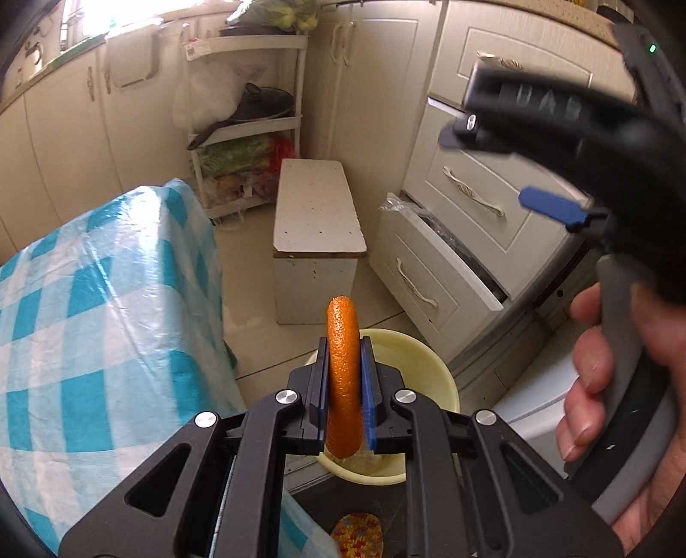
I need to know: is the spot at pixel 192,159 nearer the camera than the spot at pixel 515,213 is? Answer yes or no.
no
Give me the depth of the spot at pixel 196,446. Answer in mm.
approx. 49 mm
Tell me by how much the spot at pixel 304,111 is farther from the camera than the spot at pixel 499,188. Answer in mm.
approx. 467 mm
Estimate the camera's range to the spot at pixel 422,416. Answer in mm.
approx. 63 mm
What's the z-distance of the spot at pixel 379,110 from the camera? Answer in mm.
approx. 508 mm
